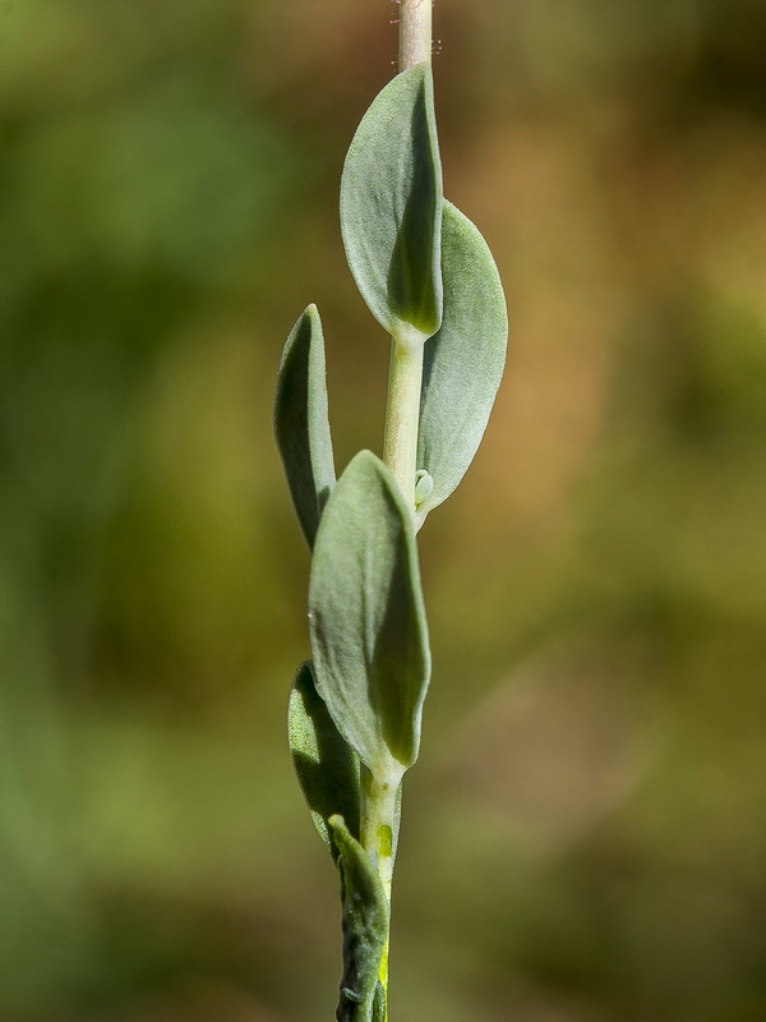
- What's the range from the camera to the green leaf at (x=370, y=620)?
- 0.103 m.
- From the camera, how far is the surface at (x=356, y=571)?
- 0.101 m.
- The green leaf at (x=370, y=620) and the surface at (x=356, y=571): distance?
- 0.004 m.
